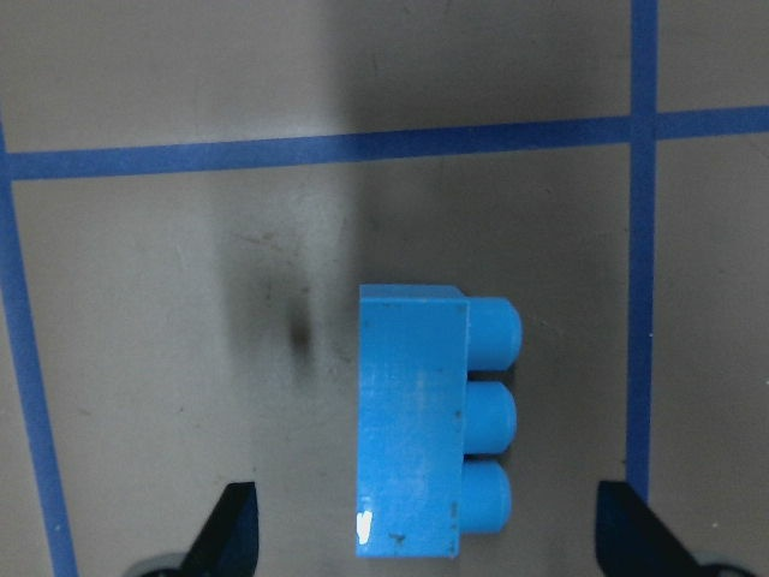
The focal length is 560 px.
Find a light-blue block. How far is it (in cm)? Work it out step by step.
Location: (423, 417)
Opposite edges: (359, 420), (515, 422)
Size in the image = √((515 − 359)² + (422 − 420)²) = 156 px
Actual size ≈ 5.7 cm
Distance from the camera = focal length × actual size / size in the image = 560 × 5.7 / 156 = 20.5 cm
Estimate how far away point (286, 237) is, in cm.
21.1
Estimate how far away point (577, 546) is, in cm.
23.7
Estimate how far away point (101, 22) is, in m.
0.196
